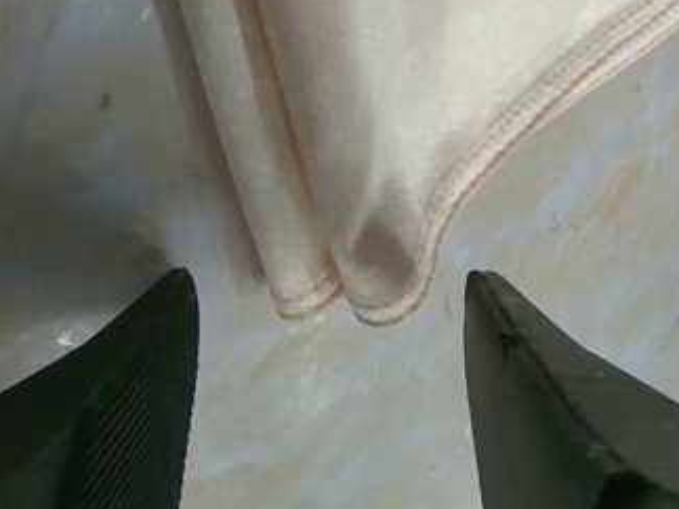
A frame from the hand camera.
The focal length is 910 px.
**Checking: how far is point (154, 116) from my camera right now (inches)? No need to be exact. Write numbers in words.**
Five inches

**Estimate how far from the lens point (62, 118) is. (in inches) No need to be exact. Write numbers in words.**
Five inches

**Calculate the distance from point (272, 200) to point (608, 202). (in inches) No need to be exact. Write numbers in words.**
Five inches

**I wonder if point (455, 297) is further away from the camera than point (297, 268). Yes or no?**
Yes

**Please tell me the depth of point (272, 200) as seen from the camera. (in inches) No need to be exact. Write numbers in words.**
Six inches

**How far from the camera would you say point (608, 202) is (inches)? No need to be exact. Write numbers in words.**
Ten inches

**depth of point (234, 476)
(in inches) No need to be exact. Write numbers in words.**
Eight inches

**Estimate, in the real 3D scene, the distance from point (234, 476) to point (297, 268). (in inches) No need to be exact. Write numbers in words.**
Two inches

